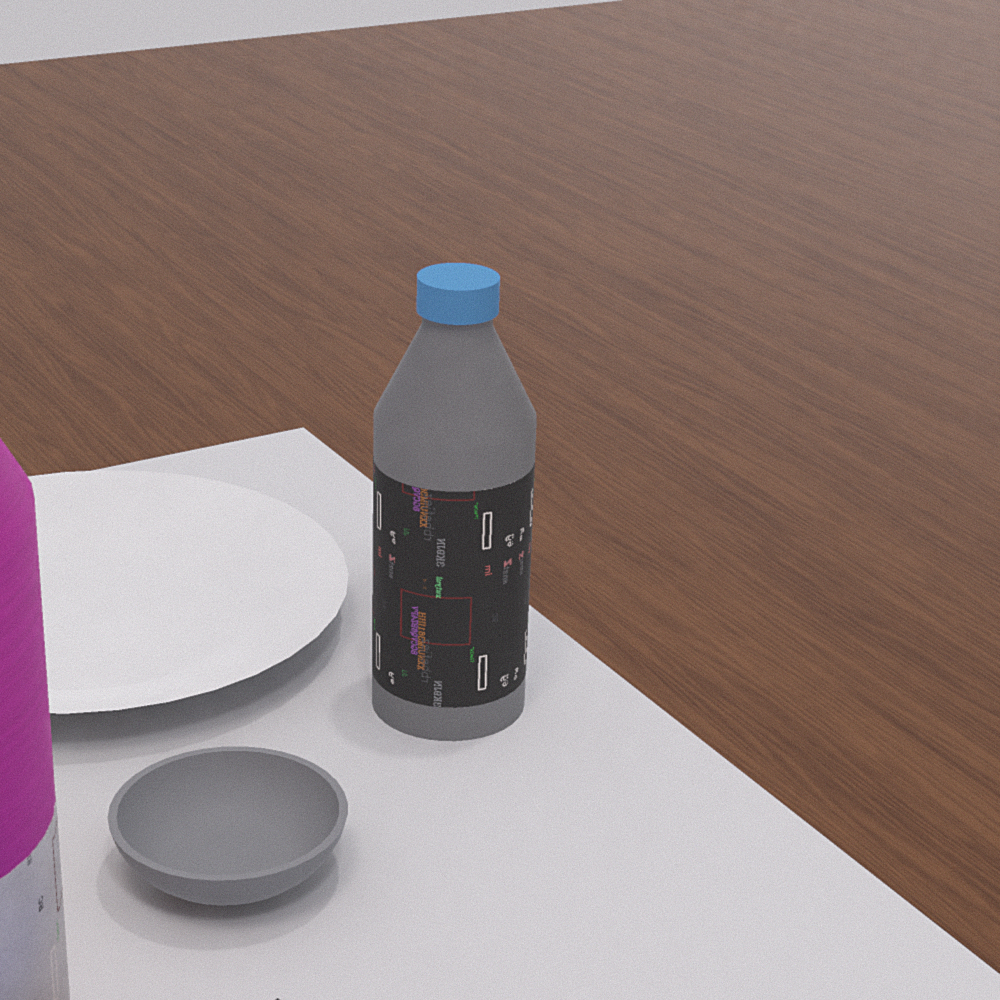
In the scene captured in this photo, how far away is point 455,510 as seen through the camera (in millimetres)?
767

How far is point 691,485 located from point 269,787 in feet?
7.574

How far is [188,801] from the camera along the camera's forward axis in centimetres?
74.7

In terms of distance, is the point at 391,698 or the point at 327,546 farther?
the point at 327,546

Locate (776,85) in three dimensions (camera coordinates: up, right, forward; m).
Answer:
(1.014, 0.676, 5.154)

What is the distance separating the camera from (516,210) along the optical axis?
13.710 ft

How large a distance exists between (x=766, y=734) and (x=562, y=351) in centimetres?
120.7

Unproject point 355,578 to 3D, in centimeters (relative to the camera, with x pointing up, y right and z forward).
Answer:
(-3.5, -6.4, 92.8)

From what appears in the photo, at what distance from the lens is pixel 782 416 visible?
3271 mm

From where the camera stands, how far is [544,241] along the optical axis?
13.153ft

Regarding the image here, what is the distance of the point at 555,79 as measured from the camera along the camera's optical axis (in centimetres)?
513.9

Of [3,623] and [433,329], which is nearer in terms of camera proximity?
[3,623]

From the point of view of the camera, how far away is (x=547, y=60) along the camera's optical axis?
531.1 cm

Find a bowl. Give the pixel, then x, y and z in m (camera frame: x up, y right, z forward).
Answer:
(228,823), at (-0.115, -0.096, 0.747)

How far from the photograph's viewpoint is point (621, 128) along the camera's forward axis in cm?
475.3

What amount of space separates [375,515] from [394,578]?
0.025 m

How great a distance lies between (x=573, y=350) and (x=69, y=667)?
8.825 ft
